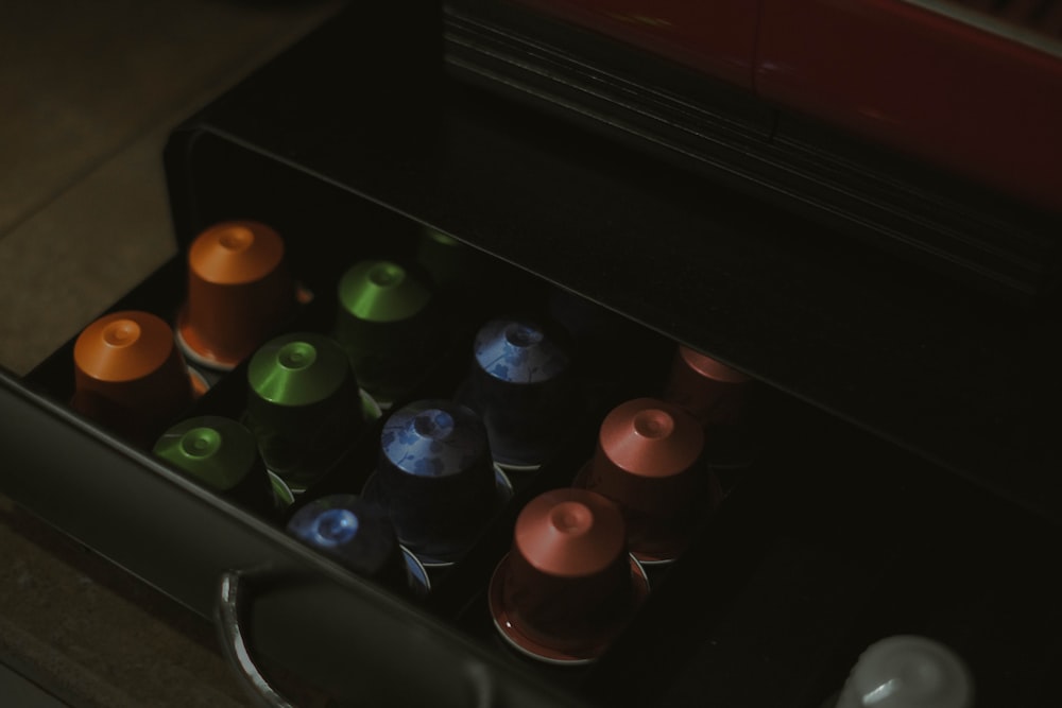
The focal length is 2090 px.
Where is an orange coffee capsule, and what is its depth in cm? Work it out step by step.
Location: (234, 293)
Endpoints: (211, 367), (256, 222)
Apparent size = sqrt((256 - 211)^2 + (367 - 222)^2) = 152 px
Actual size ≈ 3.8 cm
Distance from the camera = focal length * actual size / apparent size = 2090 * 3.8 / 152 = 52.2 cm
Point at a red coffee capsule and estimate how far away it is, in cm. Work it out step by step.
Location: (567, 577)
Endpoints: (548, 660), (586, 490)
Apparent size = sqrt((586 - 548)^2 + (660 - 490)^2) = 174 px
Actual size ≈ 3.9 cm
Distance from the camera = focal length * actual size / apparent size = 2090 * 3.9 / 174 = 46.8 cm
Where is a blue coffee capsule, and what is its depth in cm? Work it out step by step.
Location: (437, 479)
Endpoints: (426, 400), (447, 562)
Apparent size = sqrt((447 - 426)^2 + (562 - 400)^2) = 163 px
Actual size ≈ 3.8 cm
Distance from the camera = focal length * actual size / apparent size = 2090 * 3.8 / 163 = 48.7 cm
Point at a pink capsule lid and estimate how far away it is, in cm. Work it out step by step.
Location: (538, 646)
Endpoints: (494, 625), (647, 596)
Apparent size = sqrt((647 - 494)^2 + (625 - 596)^2) = 156 px
Actual size ≈ 3.6 cm
Distance from the camera = focal length * actual size / apparent size = 2090 * 3.6 / 156 = 48.2 cm
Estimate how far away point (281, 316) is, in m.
0.539
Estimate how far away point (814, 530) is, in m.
0.509
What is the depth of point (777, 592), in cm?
49.9
